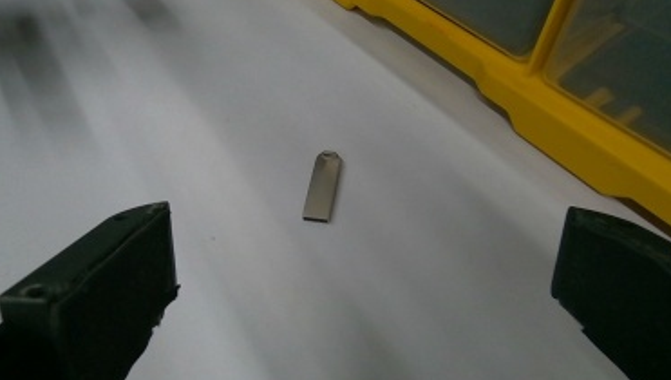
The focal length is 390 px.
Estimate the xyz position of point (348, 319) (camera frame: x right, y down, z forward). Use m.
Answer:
(0.005, 0.052, 0.160)

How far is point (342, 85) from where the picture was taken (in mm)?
234

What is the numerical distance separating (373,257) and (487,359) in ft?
0.19

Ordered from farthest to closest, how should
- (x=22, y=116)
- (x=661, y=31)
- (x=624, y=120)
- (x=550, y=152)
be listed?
(x=22, y=116)
(x=550, y=152)
(x=624, y=120)
(x=661, y=31)

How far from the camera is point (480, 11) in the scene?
0.657 ft

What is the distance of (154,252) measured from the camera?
0.08 metres

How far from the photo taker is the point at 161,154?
0.21 m

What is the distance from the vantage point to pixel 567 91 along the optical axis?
0.596 feet

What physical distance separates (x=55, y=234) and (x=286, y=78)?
150 mm

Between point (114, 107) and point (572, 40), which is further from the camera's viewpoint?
point (114, 107)

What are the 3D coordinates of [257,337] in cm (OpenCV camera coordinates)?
(-3.1, 5.9, 15.8)

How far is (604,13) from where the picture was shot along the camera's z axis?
0.15 metres

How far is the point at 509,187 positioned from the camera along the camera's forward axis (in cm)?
18.9

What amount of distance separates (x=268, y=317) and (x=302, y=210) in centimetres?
5.2

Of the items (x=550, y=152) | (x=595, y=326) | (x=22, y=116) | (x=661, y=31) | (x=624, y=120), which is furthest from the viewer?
(x=22, y=116)

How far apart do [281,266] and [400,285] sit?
52 millimetres

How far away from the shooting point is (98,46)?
270 mm

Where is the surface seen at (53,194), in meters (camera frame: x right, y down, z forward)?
(-0.150, 0.002, 0.203)

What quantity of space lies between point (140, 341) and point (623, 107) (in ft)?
0.63

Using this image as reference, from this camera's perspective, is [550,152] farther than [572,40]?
Yes

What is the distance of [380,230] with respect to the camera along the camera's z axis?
0.18m

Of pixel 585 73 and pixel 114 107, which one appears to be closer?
pixel 585 73

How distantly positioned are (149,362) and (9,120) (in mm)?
188
